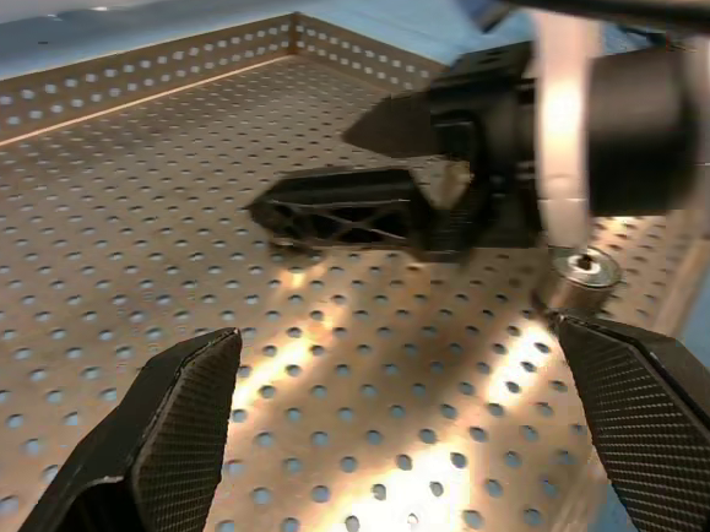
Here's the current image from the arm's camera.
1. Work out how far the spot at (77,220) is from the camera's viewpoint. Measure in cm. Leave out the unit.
27.7
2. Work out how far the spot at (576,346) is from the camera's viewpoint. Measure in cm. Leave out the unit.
10.0
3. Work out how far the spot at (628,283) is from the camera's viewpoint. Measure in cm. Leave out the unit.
28.3
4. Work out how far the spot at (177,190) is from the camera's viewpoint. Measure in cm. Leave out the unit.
30.7
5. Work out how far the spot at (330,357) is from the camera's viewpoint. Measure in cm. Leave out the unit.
22.4
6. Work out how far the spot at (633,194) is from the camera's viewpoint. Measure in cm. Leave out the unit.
13.3
